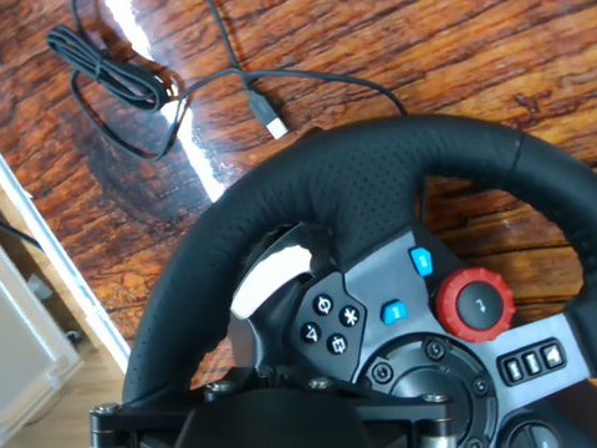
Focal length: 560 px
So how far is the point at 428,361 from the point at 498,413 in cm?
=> ~4.1 centimetres.
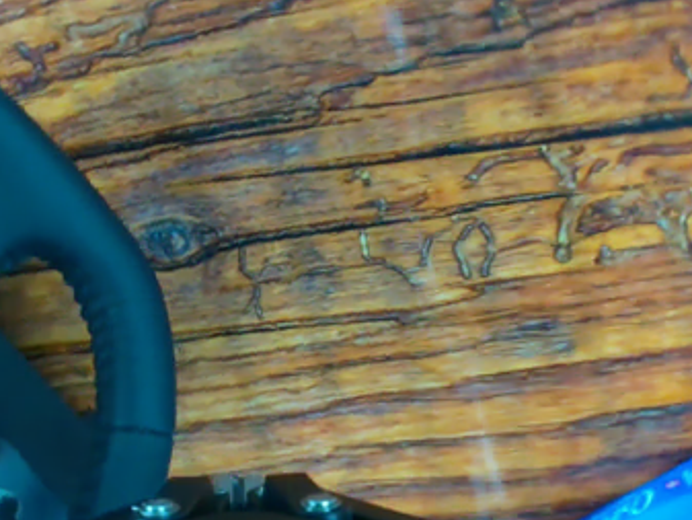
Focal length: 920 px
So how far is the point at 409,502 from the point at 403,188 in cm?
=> ~15.9 centimetres.
